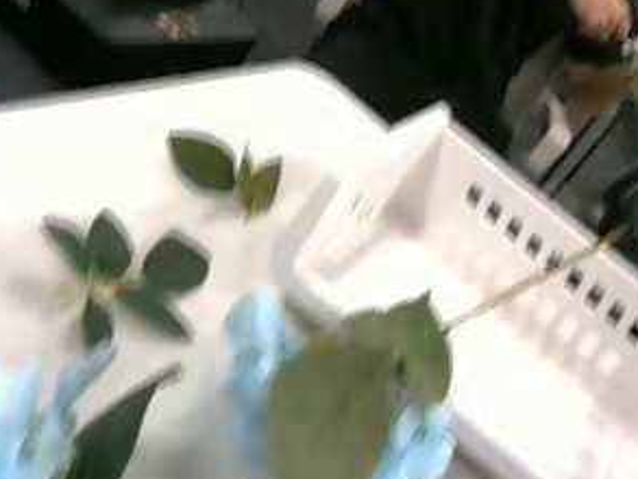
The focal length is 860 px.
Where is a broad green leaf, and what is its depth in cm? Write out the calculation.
Pixel: (325, 423)
Edge pixels: (266, 428), (390, 428)
Size in the image = 390 - 266 = 124 px
Physical size ~ 6.9 cm
Depth = focal length * physical size / size in the image = 860 * 6.9 / 124 = 47.9 cm
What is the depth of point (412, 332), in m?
0.48
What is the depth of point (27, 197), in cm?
57.6
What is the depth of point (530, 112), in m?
1.68
